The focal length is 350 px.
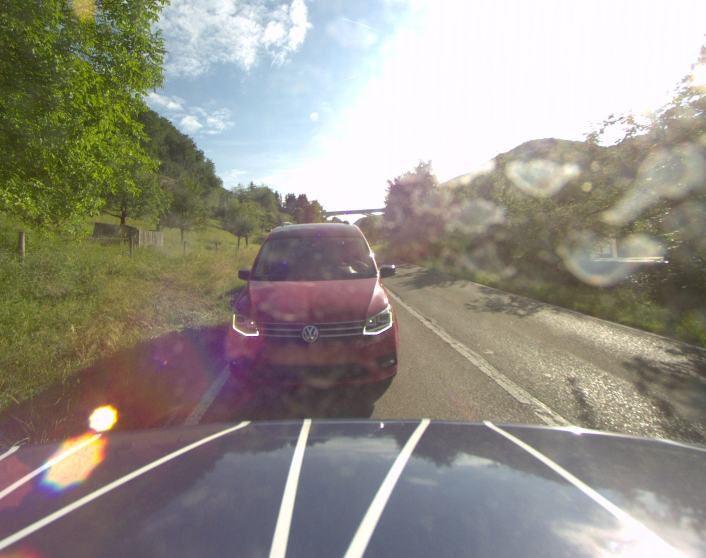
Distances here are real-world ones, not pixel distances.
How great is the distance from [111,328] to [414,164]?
32811 mm

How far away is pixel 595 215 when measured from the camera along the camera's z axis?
11.2 m

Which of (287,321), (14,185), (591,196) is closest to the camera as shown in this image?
(287,321)

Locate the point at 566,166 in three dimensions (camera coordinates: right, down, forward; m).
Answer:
(11.43, -6.21, 20.26)

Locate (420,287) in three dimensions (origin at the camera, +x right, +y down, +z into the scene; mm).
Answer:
(2090, 232, 11800)

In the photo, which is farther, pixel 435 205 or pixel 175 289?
pixel 435 205

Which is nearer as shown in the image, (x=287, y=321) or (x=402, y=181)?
(x=287, y=321)

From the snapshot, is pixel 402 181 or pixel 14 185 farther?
pixel 402 181

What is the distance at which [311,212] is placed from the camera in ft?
214

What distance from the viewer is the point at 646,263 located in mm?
11189

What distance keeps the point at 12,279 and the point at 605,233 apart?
1516 cm

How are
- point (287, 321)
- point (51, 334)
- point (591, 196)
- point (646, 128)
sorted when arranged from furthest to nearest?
point (591, 196)
point (646, 128)
point (51, 334)
point (287, 321)

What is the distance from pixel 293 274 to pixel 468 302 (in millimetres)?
5550

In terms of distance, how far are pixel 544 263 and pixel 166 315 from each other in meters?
12.1

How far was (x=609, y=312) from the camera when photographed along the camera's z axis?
7523mm

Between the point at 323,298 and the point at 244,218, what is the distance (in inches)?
1171

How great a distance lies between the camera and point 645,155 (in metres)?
8.72

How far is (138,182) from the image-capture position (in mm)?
15448

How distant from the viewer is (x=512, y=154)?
22.8m

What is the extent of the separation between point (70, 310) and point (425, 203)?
25.6 metres

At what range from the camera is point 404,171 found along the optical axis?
3418cm

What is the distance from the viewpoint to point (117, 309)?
636 cm

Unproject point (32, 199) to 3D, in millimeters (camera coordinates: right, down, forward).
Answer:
(-7180, -1746, 6847)
